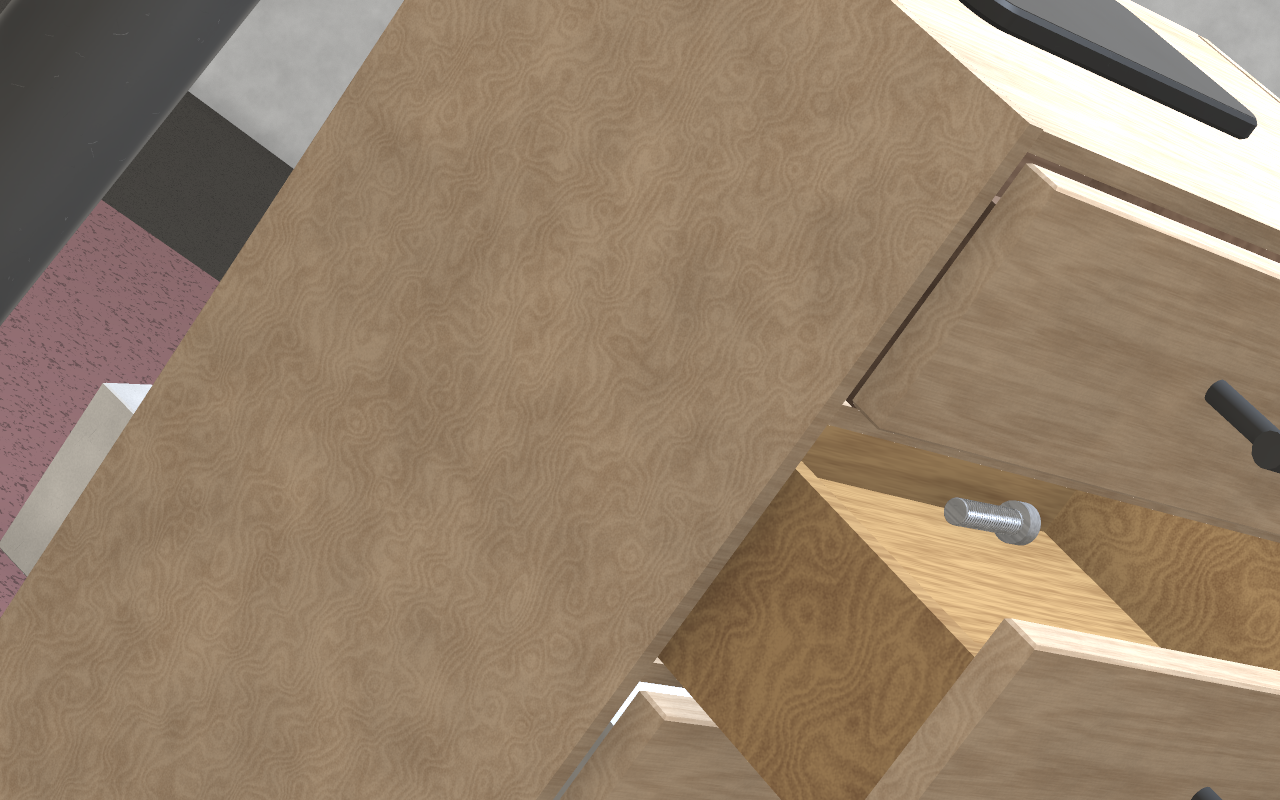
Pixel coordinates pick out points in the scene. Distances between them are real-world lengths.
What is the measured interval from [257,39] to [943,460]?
380.2 centimetres

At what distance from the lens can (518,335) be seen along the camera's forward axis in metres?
0.909

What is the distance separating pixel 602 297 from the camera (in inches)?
35.12

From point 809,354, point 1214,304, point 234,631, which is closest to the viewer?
point 809,354

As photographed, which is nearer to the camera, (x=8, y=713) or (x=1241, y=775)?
(x=1241, y=775)

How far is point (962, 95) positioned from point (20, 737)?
1.235ft

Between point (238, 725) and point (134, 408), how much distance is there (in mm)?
372

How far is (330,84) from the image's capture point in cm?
481.9

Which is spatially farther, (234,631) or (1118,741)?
(234,631)

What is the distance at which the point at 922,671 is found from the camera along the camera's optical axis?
2.700 feet

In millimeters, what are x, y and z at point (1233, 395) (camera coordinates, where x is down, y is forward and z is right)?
(-1, 923, 168)

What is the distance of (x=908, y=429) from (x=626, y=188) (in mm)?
108

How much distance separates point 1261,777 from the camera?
92.9 cm

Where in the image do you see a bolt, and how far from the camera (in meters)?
(996, 519), 1.139 meters

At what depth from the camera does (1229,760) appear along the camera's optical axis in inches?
35.79

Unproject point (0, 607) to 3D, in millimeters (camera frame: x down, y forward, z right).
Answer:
(82, 1290, -253)

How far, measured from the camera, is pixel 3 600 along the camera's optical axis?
129.7cm

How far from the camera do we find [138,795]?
0.974m
